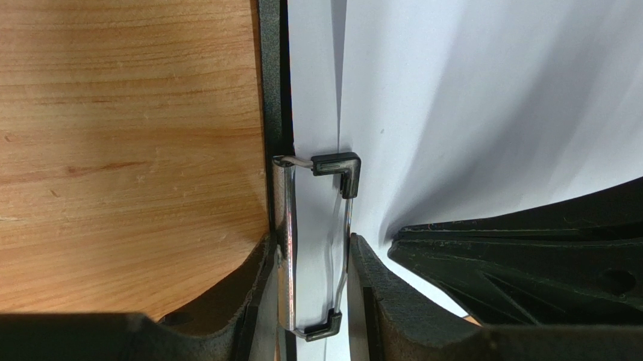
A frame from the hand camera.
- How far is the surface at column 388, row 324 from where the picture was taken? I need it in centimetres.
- roughly 7.0cm
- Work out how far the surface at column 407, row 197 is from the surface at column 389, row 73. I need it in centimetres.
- roughly 5.8cm
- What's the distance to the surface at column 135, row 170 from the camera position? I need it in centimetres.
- roughly 11.5cm
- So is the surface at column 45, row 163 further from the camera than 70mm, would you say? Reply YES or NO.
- YES
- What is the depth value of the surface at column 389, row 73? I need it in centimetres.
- roughly 12.9cm
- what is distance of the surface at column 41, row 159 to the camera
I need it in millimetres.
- roughly 103mm
